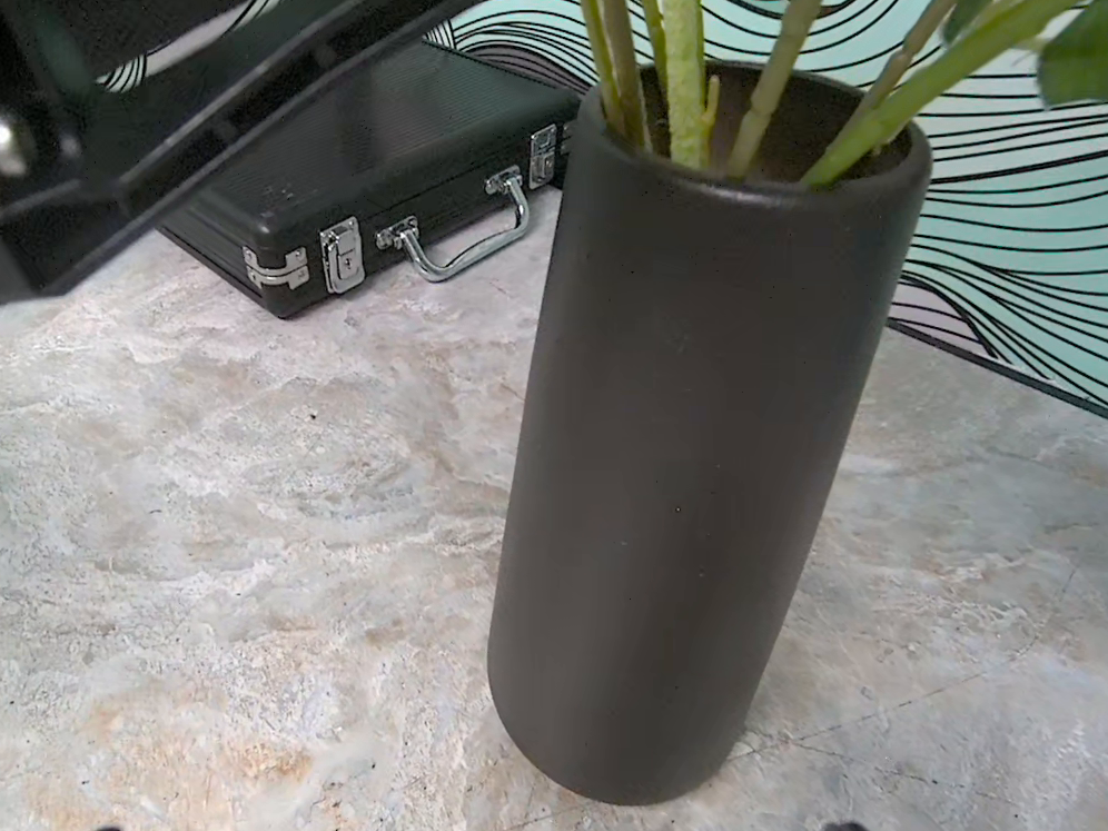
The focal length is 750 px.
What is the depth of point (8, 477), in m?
0.38
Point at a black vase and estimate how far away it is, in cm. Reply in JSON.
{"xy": [718, 295], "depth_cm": 15.3}
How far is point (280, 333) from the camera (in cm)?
47.9
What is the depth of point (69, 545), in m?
0.35
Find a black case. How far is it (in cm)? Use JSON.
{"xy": [406, 147], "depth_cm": 52.9}
